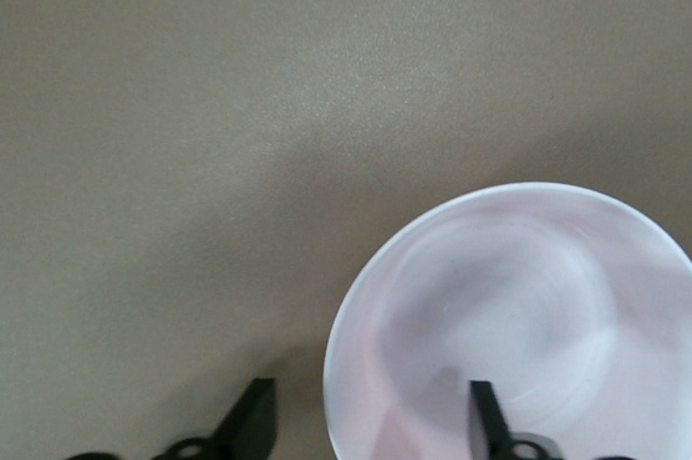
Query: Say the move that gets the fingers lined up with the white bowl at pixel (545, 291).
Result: 0.062 m right / 0.035 m up
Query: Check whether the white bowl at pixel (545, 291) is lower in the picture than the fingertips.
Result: no
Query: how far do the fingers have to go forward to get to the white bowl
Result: about 0.012 m
